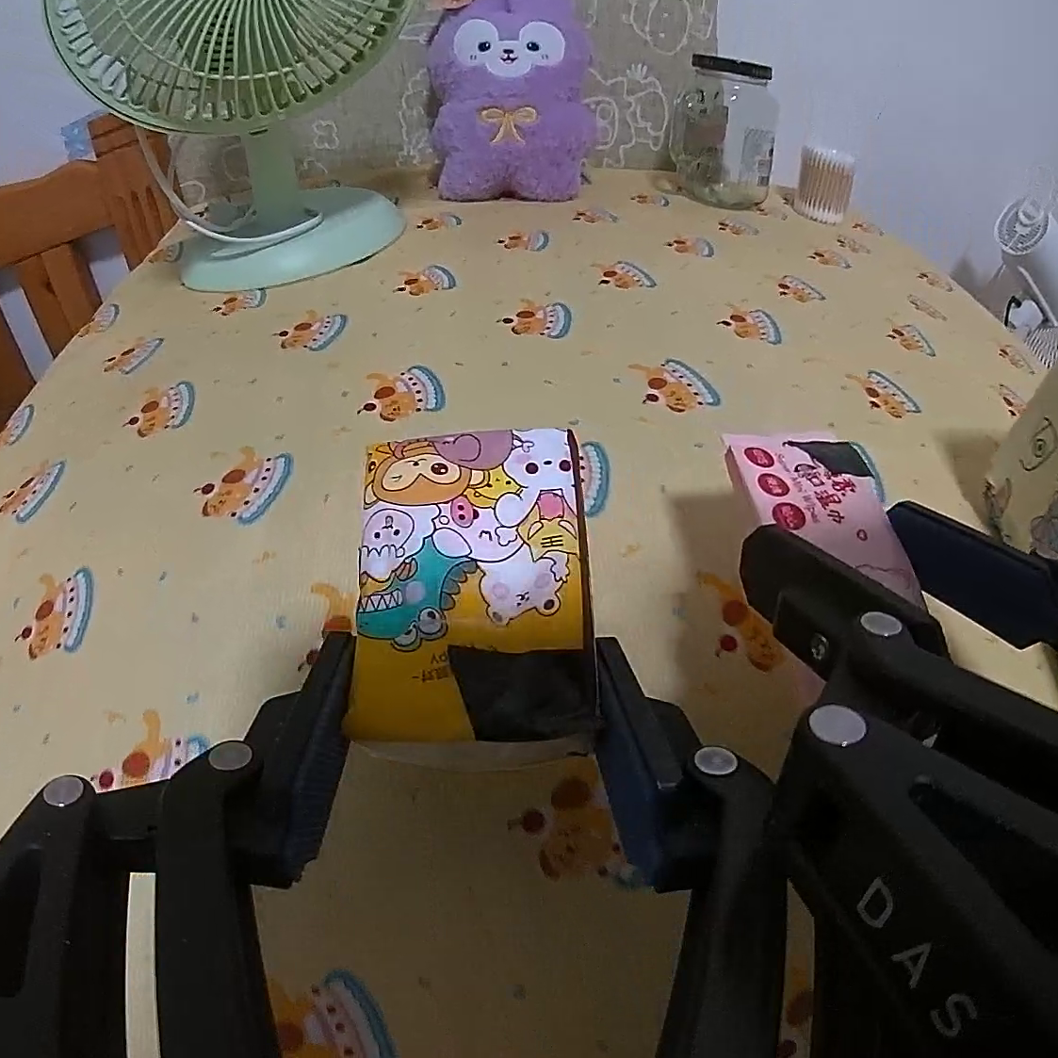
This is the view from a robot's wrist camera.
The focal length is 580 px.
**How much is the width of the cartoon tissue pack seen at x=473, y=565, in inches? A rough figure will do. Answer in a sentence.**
The real-world width of the cartoon tissue pack seen at x=473, y=565 is close to 2 in.

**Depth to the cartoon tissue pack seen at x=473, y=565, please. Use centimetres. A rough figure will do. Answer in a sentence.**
The estimated depth of the cartoon tissue pack seen at x=473, y=565 from the camera is 11 cm.

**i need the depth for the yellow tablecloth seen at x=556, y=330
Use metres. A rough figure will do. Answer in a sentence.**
In this image, the depth of the yellow tablecloth seen at x=556, y=330 is roughly 0.28 m.

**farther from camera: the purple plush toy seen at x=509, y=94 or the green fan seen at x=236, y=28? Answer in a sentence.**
Of the purple plush toy seen at x=509, y=94 and the green fan seen at x=236, y=28, the one sitting further away is the purple plush toy.

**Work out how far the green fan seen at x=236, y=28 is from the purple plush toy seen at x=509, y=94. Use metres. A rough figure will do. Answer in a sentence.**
The distance of the green fan seen at x=236, y=28 from the purple plush toy seen at x=509, y=94 is about 0.25 m.

